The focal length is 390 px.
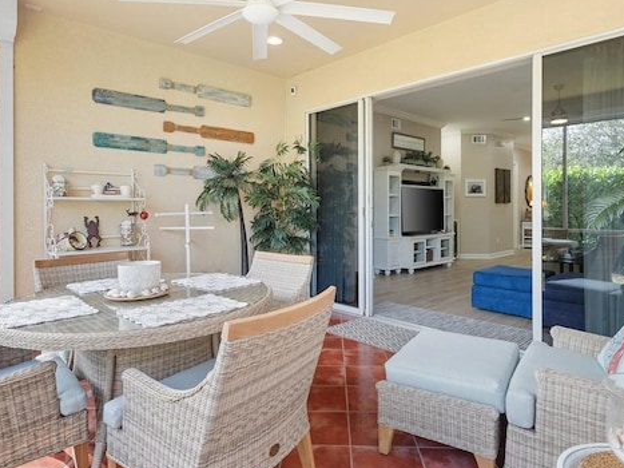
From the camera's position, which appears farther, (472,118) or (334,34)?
(472,118)

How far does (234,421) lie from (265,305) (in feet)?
2.42

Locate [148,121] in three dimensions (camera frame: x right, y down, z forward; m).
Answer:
(-1.63, -1.13, 3.85)

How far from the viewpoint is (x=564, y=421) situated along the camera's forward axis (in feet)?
4.88

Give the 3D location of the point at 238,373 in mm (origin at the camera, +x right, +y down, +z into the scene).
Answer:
(-201, 378, 1084)

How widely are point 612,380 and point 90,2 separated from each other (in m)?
3.95

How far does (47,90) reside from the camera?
128 inches

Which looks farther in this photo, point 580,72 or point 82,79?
point 82,79

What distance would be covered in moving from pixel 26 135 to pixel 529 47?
159 inches

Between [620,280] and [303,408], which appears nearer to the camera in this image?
[303,408]

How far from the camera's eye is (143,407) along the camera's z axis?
1288 millimetres

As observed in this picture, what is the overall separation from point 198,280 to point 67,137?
2147 millimetres

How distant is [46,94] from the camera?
10.7 ft

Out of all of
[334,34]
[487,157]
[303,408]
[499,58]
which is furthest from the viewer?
[487,157]

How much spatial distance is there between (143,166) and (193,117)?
0.77 metres

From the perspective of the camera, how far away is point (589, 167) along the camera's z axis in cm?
266

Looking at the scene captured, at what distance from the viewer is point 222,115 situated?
14.3ft

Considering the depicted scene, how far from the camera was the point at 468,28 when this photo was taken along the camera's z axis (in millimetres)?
3210

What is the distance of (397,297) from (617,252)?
271 centimetres

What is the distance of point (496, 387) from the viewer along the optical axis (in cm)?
169

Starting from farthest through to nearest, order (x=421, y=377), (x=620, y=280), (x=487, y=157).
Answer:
1. (x=487, y=157)
2. (x=620, y=280)
3. (x=421, y=377)

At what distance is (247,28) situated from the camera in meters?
3.45

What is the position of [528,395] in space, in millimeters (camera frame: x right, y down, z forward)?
(866, 641, 1595)
